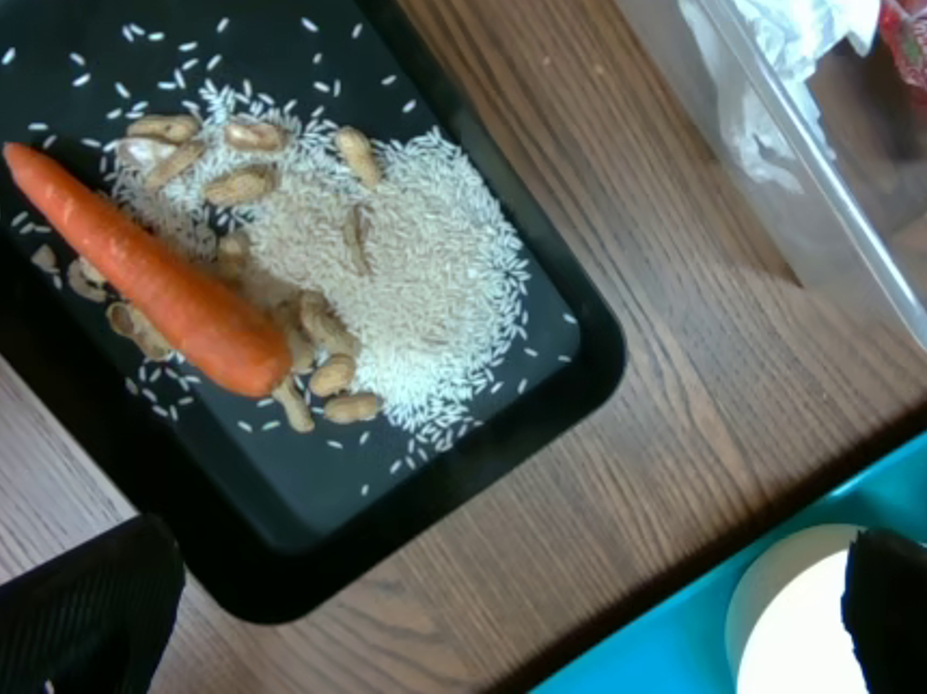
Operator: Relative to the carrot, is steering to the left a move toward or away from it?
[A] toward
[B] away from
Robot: A
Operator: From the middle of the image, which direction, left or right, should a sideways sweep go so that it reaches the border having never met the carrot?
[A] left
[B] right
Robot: B
